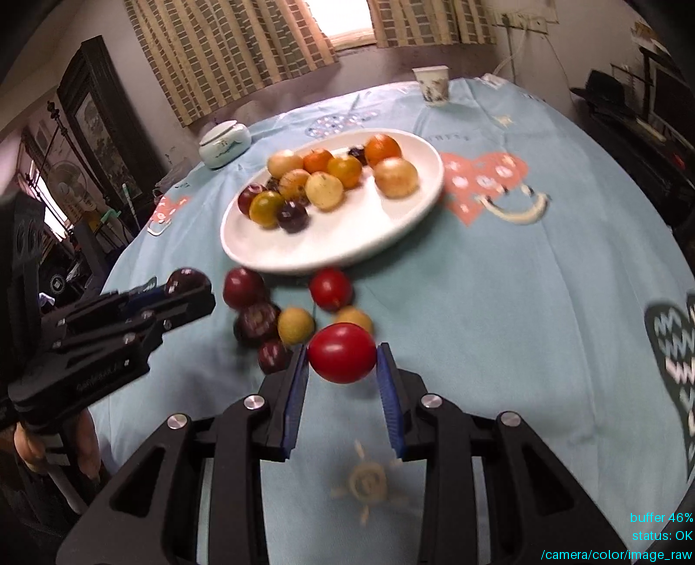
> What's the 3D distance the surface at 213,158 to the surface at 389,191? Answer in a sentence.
The surface at 213,158 and the surface at 389,191 sit about 500 mm from each other.
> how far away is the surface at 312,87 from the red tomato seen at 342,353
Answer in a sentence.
The real-world distance between the red tomato seen at 342,353 and the surface at 312,87 is approximately 1276 mm.
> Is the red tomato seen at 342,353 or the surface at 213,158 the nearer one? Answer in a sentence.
Looking at the red tomato seen at 342,353 and the surface at 213,158, what sits nearer the lens is the red tomato seen at 342,353.
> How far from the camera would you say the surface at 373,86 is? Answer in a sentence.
The distance between the lens and the surface at 373,86 is 936 mm.
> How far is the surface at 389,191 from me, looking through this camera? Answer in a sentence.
The distance from the camera to the surface at 389,191 is 252 mm.
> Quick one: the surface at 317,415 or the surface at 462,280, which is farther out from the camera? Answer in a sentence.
Of the surface at 462,280 and the surface at 317,415, the one farther from the camera is the surface at 462,280.
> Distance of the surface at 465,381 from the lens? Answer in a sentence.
The surface at 465,381 has a depth from the camera of 144 mm.
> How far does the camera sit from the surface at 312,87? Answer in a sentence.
Along the camera's viewing axis, the surface at 312,87 is 975 mm out.
